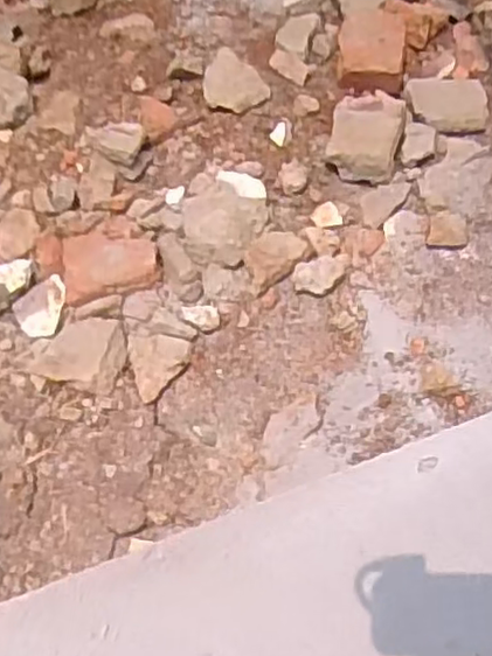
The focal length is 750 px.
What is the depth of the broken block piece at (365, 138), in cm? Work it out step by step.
Endpoints: (368, 94), (368, 183)
Physical span: about 10.4 cm
Span in pixels = 183 - 94 = 89 px
Depth = focal length * physical span / span in pixels = 750 * 10.4 / 89 = 87.6 cm
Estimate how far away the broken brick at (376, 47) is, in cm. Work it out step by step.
Endpoints: (371, 9), (371, 90)
Physical span: about 10.0 cm
Span in pixels = 90 - 9 = 81 px
Depth = focal length * physical span / span in pixels = 750 * 10.0 / 81 = 92.6 cm
